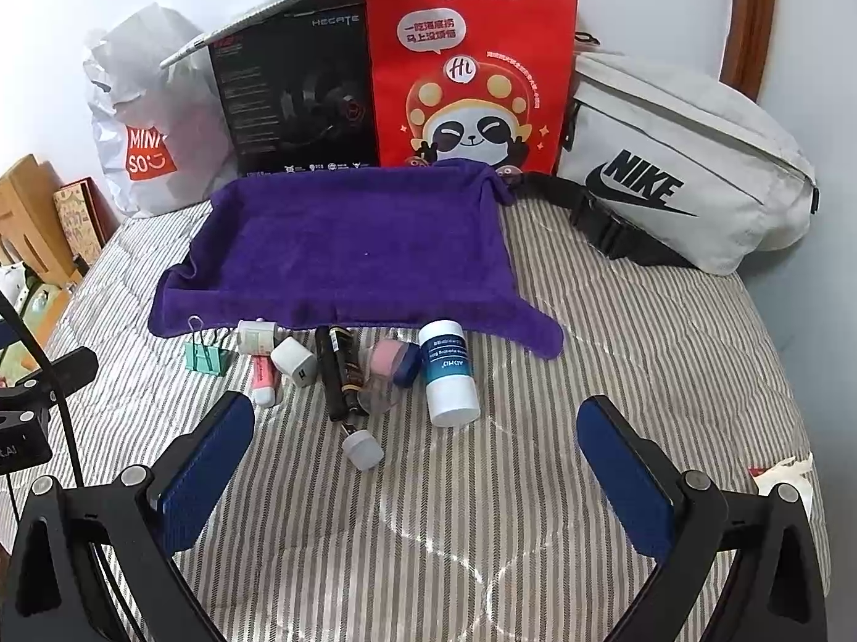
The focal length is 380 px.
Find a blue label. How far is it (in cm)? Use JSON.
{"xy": [444, 353], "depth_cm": 27.1}
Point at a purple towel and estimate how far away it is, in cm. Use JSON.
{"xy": [365, 247], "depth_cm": 39.6}
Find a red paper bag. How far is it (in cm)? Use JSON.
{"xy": [471, 52], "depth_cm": 35.9}
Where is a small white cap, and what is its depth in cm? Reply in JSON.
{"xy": [365, 453], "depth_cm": 23.7}
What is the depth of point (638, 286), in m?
0.352
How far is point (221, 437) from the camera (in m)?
0.085
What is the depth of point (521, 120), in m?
0.408
